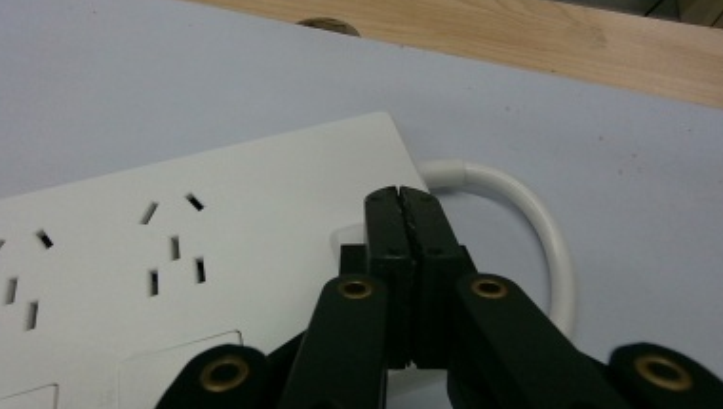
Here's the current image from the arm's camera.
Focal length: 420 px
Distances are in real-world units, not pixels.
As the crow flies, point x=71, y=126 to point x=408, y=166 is 15 cm.
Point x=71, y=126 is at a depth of 18 cm.
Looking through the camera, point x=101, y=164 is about 17 cm away.
